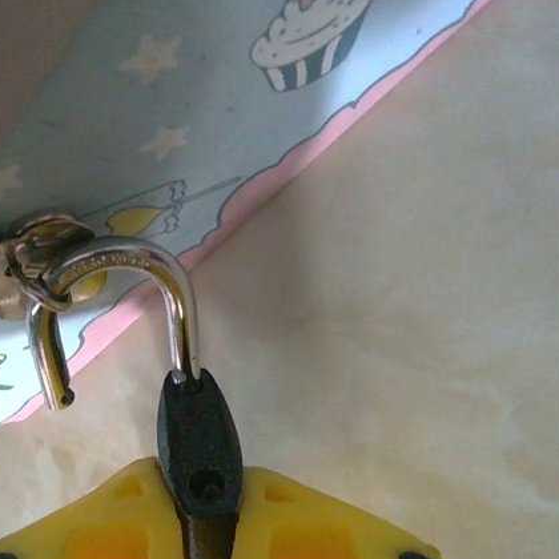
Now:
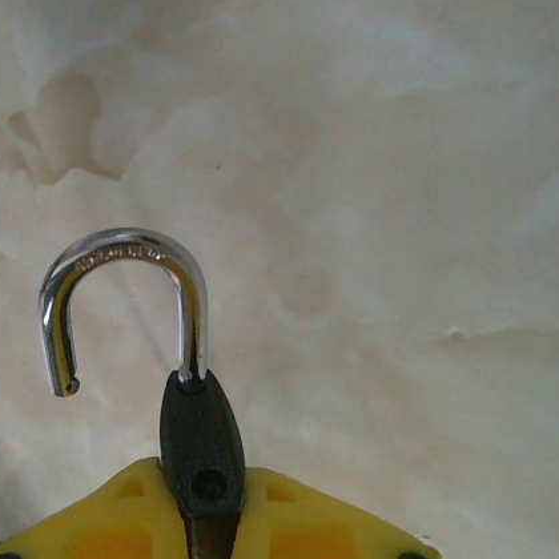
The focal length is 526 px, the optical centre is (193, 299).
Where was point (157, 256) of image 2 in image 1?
moved
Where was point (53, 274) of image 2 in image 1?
moved
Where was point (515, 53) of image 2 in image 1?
out of view
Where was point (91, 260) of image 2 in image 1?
moved
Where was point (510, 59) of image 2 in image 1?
out of view
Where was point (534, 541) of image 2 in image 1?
out of view
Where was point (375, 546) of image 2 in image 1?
on the gripper
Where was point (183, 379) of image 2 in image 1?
on the gripper
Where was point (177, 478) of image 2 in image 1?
on the gripper
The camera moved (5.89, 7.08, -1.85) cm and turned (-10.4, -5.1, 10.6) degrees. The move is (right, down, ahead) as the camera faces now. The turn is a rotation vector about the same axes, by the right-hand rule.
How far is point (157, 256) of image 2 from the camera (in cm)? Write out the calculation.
Match in image 1: it moved, so can't triangulate
Estimated depth ~ 7.9 cm
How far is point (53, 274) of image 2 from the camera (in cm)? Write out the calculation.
Match in image 1: it moved, so can't triangulate
Estimated depth ~ 7.9 cm
